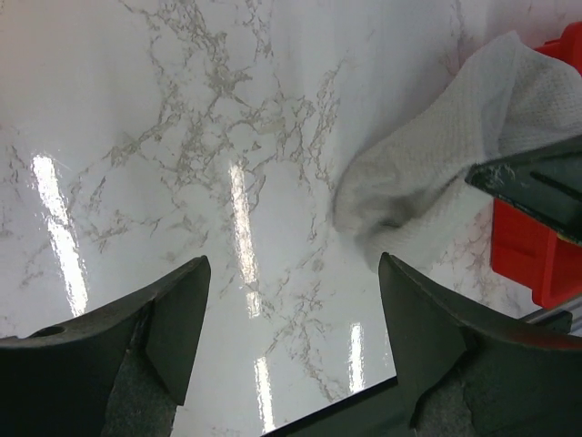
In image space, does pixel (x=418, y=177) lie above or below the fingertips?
above
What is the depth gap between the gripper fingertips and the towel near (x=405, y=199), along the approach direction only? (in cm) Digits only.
13.2
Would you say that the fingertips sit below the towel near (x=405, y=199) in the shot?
yes
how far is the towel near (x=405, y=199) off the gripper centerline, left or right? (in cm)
9.7 to the right
